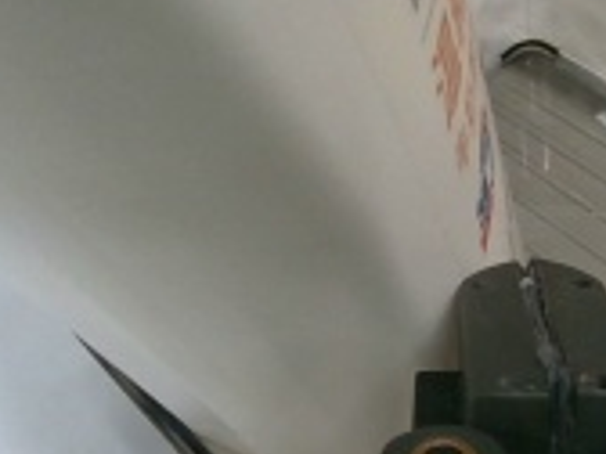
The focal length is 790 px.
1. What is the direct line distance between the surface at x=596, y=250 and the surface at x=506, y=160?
0.040 m
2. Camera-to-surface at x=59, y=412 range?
0.217 m
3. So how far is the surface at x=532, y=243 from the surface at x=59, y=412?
0.132 m
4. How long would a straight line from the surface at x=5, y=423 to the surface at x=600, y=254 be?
0.162 m
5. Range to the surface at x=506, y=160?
0.221 m
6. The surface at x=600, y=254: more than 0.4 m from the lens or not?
No
